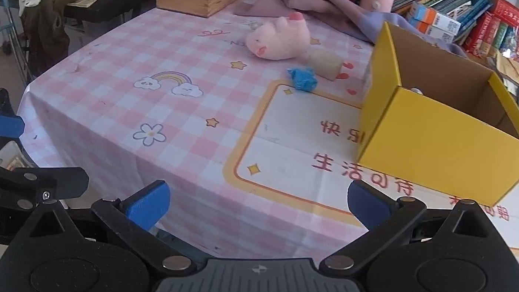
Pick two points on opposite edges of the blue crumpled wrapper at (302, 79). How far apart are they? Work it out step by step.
Real size: about 4.3 cm
Endpoints: (290, 79), (317, 80)
Size in the image = sqrt((317 - 290)^2 + (80 - 79)^2) = 27 px
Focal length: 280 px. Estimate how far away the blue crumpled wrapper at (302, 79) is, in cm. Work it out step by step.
Distance = focal length * real size / size in the image = 280 * 4.3 / 27 = 44.6 cm
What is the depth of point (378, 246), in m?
0.061
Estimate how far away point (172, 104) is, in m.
0.358
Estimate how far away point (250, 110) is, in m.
0.370
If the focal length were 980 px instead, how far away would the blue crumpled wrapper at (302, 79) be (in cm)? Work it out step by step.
Distance = focal length * real size / size in the image = 980 * 4.3 / 27 = 156.1 cm
